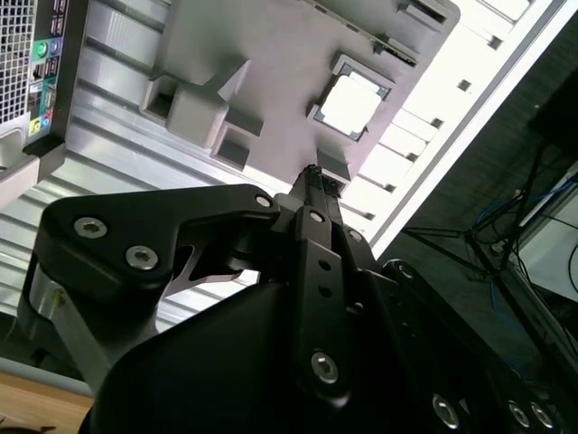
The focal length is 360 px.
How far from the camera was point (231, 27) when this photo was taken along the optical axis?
0.993 feet

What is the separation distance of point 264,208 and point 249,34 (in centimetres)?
24.8

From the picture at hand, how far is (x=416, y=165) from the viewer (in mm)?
369

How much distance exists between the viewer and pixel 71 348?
72 mm

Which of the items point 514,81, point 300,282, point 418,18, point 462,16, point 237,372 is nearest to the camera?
point 237,372

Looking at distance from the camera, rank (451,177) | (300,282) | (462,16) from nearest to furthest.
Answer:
(300,282) → (462,16) → (451,177)

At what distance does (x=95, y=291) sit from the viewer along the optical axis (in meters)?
0.070

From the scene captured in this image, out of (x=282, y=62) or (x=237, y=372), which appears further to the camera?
(x=282, y=62)

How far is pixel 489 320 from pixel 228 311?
6.149ft

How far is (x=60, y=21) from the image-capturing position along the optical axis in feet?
0.944

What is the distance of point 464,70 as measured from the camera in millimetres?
318

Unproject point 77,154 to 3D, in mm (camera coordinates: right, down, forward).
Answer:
(-222, -65, 376)

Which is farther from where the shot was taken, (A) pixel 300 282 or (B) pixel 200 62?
(B) pixel 200 62

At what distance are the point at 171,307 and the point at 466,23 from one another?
1.523 ft

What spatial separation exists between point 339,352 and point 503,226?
4.787 feet

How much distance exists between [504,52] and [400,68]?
9.2 centimetres

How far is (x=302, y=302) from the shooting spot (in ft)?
0.253

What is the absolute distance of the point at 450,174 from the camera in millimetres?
1280

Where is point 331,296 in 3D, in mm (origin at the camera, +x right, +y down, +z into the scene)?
(10, 19, 84)

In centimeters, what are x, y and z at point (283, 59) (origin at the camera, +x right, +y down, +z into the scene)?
(-0.4, -13.7, 31.4)

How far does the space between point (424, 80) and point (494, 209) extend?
1213 mm

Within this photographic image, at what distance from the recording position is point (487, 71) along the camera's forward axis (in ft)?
1.044

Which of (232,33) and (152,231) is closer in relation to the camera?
(152,231)
